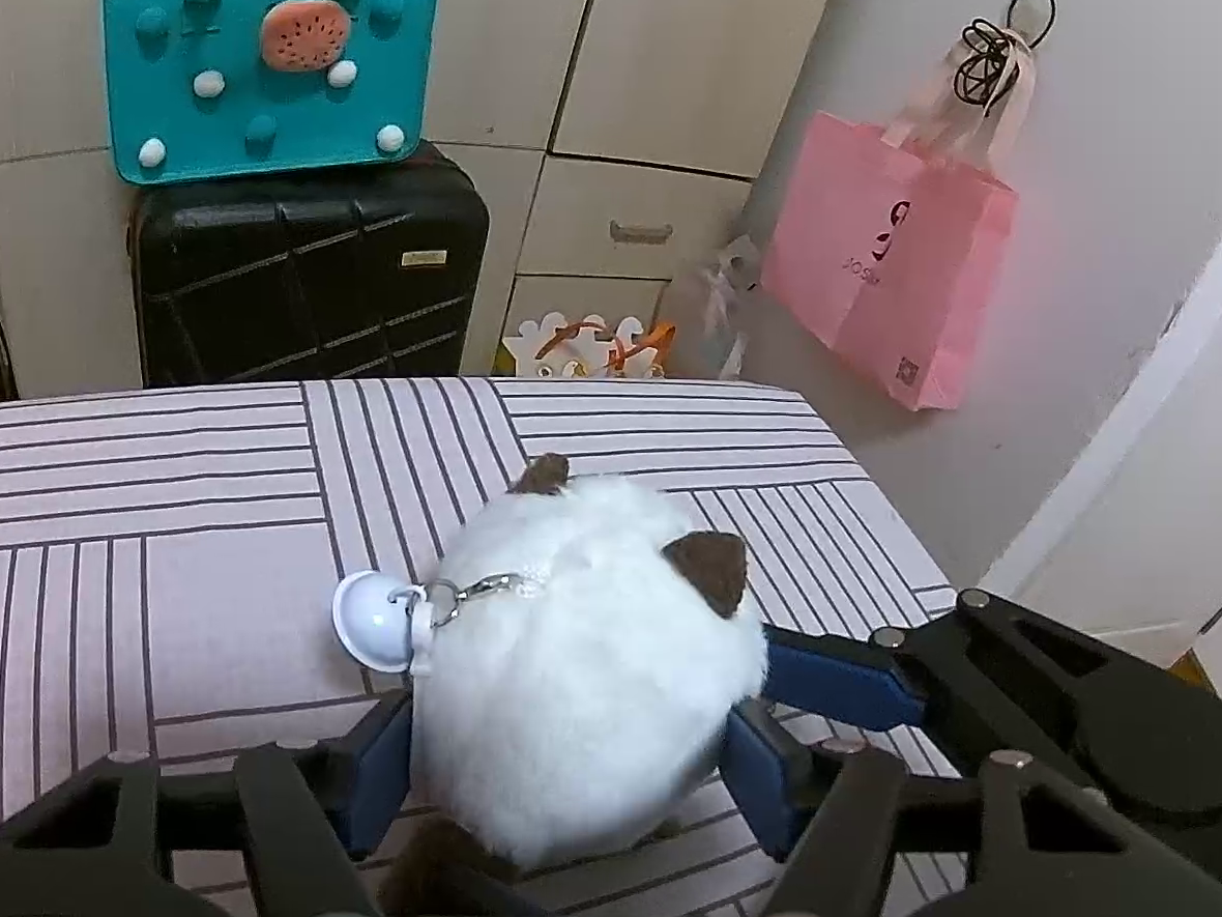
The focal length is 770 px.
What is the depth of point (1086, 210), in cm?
57.5
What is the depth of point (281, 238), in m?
0.630
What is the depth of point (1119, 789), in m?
0.107
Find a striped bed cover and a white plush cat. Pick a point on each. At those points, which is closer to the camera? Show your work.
Striped bed cover: pixel (89, 614), depth ≈ 17.3 cm
White plush cat: pixel (585, 698), depth ≈ 13.0 cm
Comparison: 13.0 < 17.3
Closer to the camera: white plush cat
